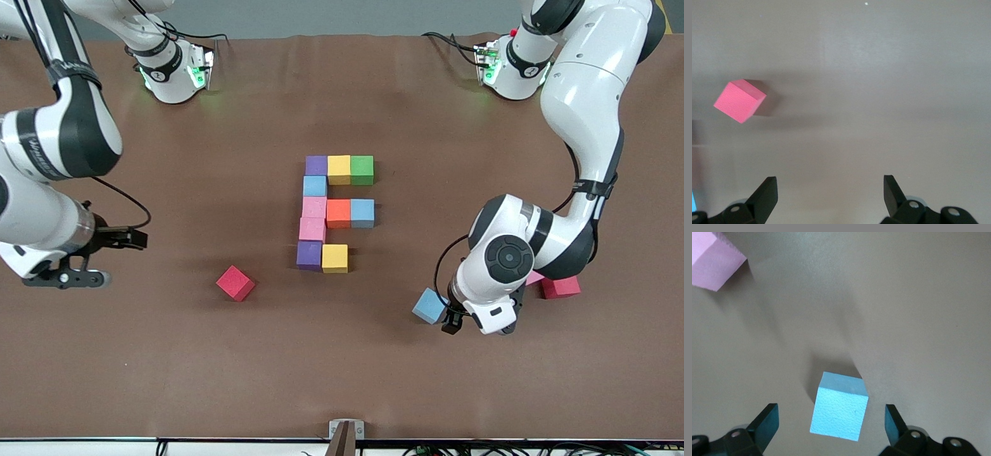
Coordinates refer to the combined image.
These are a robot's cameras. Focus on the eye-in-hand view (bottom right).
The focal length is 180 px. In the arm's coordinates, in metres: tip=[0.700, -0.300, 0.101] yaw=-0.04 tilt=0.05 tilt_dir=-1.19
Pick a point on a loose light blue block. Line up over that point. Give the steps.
Loose light blue block: pixel (839, 411)
Where the gripper would land: (833, 394)
Offset right in the picture ≈ 0.007 m
Offset up in the picture ≈ -0.021 m
Picture right, in the arm's axes = (cos(yaw), sin(yaw)) = (cos(-0.04), sin(-0.04)) = (0.999, -0.040)
Picture up, in the arm's axes = (-sin(yaw), cos(yaw)) = (0.040, 0.999)
Move = offset right × picture right + offset up × picture up = 0.007 × (0.999, -0.040) + (-0.021) × (0.040, 0.999) = (0.006, -0.021) m
Target = tip + move = (0.700, -0.300) + (0.006, -0.021) = (0.706, -0.321) m
Distance to move = √(0.006² + (-0.021)²) = 0.022 m
Lined up to begin with (within 0.02 m)? 0.022 ≥ 0.02, so no
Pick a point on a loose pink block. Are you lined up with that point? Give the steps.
Loose pink block: pixel (713, 260)
Where the gripper would land: (833, 394)
Offset right in the picture ≈ -0.130 m
Offset up in the picture ≈ 0.155 m
Picture right, in the arm's axes = (cos(yaw), sin(yaw)) = (cos(-0.04), sin(-0.04)) = (0.999, -0.040)
Picture up, in the arm's axes = (-sin(yaw), cos(yaw)) = (0.040, 0.999)
Move = offset right × picture right + offset up × picture up = -0.130 × (0.999, -0.040) + 0.155 × (0.040, 0.999) = (-0.124, 0.160) m
Target = tip + move = (0.700, -0.300) + (-0.124, 0.160) = (0.576, -0.140) m
Distance to move = √((-0.124)² + 0.160²) = 0.202 m
Lined up (within 0.02 m)? 0.202 ≥ 0.02, so no
